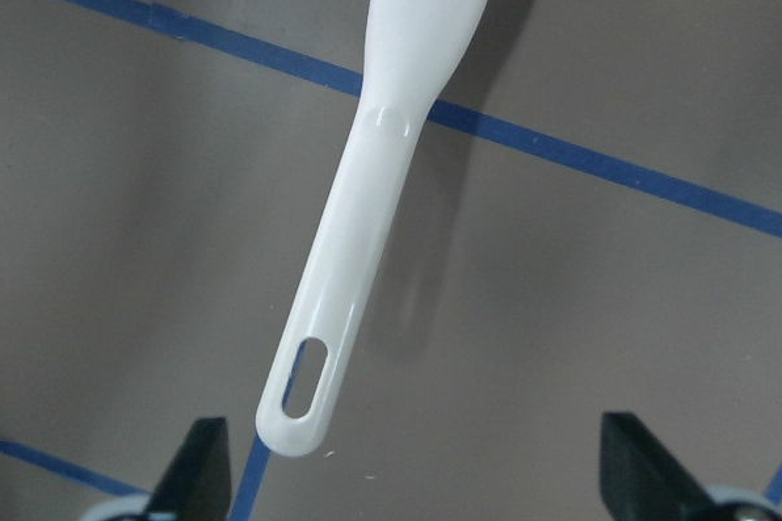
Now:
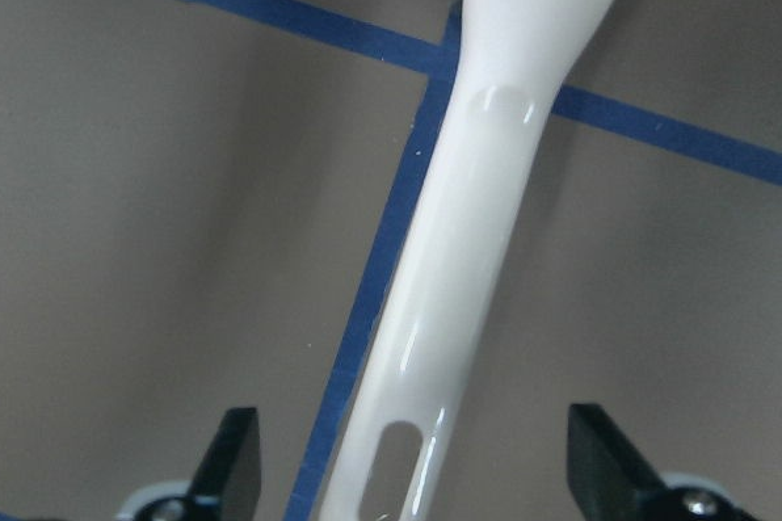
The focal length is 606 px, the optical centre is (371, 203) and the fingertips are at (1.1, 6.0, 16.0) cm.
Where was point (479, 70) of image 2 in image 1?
[373, 93]
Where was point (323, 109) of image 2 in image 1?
[281, 123]
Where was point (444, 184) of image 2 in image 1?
[347, 178]
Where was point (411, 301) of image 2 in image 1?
[320, 261]
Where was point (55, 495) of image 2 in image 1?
[67, 432]
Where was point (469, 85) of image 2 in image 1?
[366, 105]
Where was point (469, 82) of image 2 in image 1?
[366, 102]
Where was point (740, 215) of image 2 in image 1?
[599, 211]
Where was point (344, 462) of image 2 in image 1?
[274, 367]
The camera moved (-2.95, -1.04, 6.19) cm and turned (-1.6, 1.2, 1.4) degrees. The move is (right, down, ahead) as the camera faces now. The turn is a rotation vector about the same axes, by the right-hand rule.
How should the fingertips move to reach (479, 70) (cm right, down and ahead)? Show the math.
In image 1: (373, 93)
Lens distortion: small
Without the rotation = (373, 93) rotated by (1.6, -1.2, -1.4) degrees = (357, 76)
Disparity in x = 357 − 479 = -122 px
Pixels from centre = 357 − 371 = -14 px
Depth = (focal length × move right − pixels from centre × move ahead) / disparity = (606 × (-2.95) − (-14) × 6.19) / (-122) = (-1787.7 − (-86.66)) / (-122) = -1701.04 / (-122) = 13.9 cm
Right of the camera = (x − centre x) × depth / focal length = (479 − 371) × 13.9 / 606 = 2.5 cm
Down from the camera = (y − centre y) × depth / focal length = (70 − 203) × 13.9 / 606 = -3.1 cm
Offset = (right, down, depth) − fingertips = (2.5, -3.1, 13.9) − (1.1, 6.0, 16.0) = (1.4, -9.1, -2.1) cm
Would closing now pinch that exact spot? no
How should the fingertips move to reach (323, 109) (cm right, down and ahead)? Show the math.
In image 1: (281, 123)
Lens distortion: small
Without the rotation = (281, 123) rotated by (1.6, -1.2, -1.4) degrees = (265, 108)
Disparity in x = 265 − 323 = -58 px
Pixels from centre = 265 − 371 = -106 px
Depth = (focal length × move right − pixels from centre × move ahead) / disparity = (606 × (-2.95) − (-106) × 6.19) / (-58) = (-1787.7 − (-656.14)) / (-58) = -1131.56 / (-58) = 19.5 cm
Right of the camera = (x − centre x) × depth / focal length = (323 − 371) × 19.5 / 606 = -1.5 cm
Down from the camera = (y − centre y) × depth / focal length = (109 − 203) × 19.5 / 606 = -3.0 cm
Offset = (right, down, depth) − fingertips = (-1.5, -3.0, 19.5) − (1.1, 6.0, 16.0) = (-2.6, -9.0, 3.5) cm
Would closing now pinch that exact spot? no
